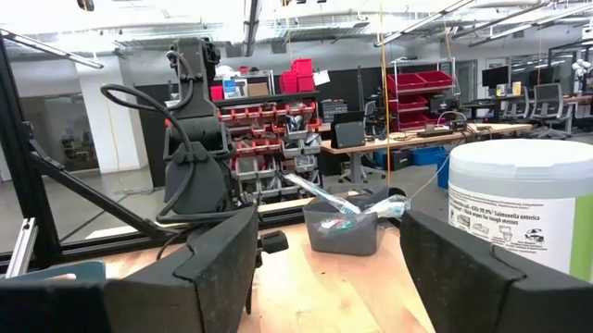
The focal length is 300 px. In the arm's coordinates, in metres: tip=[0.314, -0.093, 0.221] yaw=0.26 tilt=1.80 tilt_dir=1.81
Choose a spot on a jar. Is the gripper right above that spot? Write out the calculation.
Jar: at (523, 208)
Where the gripper would land: below the image
Offset right in the image ≈ 0.155 m
Offset up in the image ≈ 0.110 m
Image right, in the arm's axes = (cos(yaw), sin(yaw)) = (cos(0.26), sin(0.26)) = (0.966, 0.257)
Image up, in the arm's axes = (-sin(yaw), cos(yaw)) = (-0.257, 0.966)
Move = offset right × image right + offset up × image up = 0.155 × (0.966, 0.257) + 0.110 × (-0.257, 0.966) = (0.121, 0.146) m
Goal = tip + move = (0.314, -0.093) + (0.121, 0.146) = (0.435, 0.053) m
Length of the move = √(0.121² + 0.146²) = 0.190 m
Lined up (within 0.02 m)? 0.190 ≥ 0.02, so no
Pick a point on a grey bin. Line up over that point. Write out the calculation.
Grey bin: at (342, 232)
Where the gripper would land: below the image
Offset right in the image ≈ 0.054 m
Offset up in the image ≈ 0.410 m
Image right, in the arm's axes = (cos(yaw), sin(yaw)) = (cos(0.26), sin(0.26)) = (0.966, 0.257)
Image up, in the arm's axes = (-sin(yaw), cos(yaw)) = (-0.257, 0.966)
Move = offset right × image right + offset up × image up = 0.054 × (0.966, 0.257) + 0.410 × (-0.257, 0.966) = (-0.053, 0.410) m
Goal = tip + move = (0.314, -0.093) + (-0.053, 0.410) = (0.261, 0.317) m
Length of the move = √((-0.053)² + 0.410²) = 0.413 m
Already lined up (within 0.02 m)? 0.413 ≥ 0.02, so no
